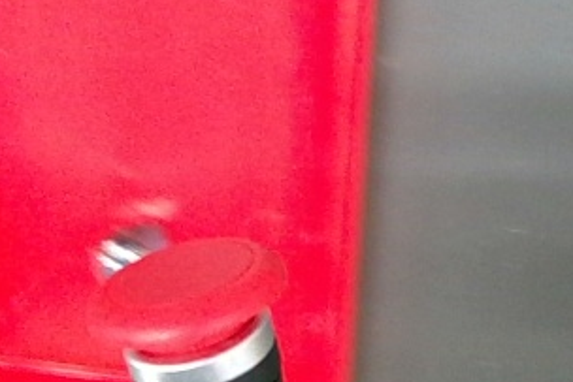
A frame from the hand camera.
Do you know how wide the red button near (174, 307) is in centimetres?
3.7
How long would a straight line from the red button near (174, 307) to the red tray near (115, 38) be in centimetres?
28.5
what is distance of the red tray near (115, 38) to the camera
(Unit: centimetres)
38.7
